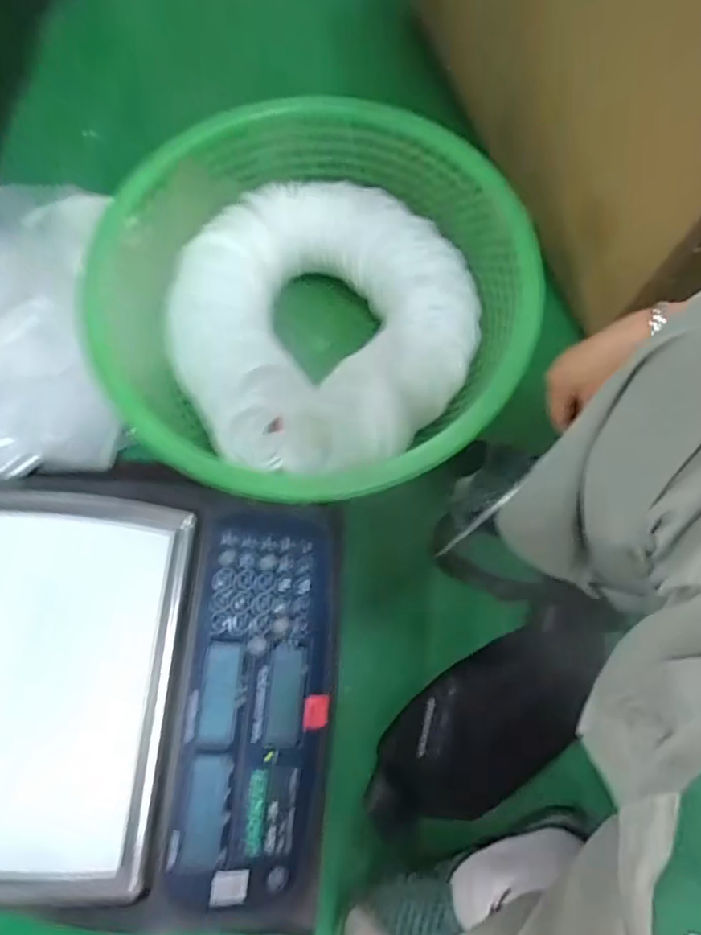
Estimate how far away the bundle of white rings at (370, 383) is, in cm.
58.5
